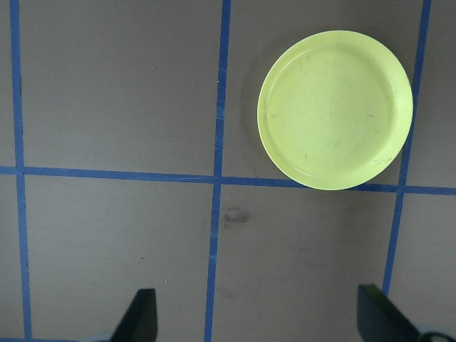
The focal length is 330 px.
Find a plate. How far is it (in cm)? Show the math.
Pixel: (335, 109)
Opposite edges: (334, 30), (334, 189)
Span in the image = 189 − 30 = 159 px
Real span ≈ 18.6 cm
Depth = focal length × real span / span in the image = 330 × 18.6 / 159 = 38.6 cm
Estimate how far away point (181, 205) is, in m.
0.420
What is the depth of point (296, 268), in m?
0.440
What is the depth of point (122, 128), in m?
0.400
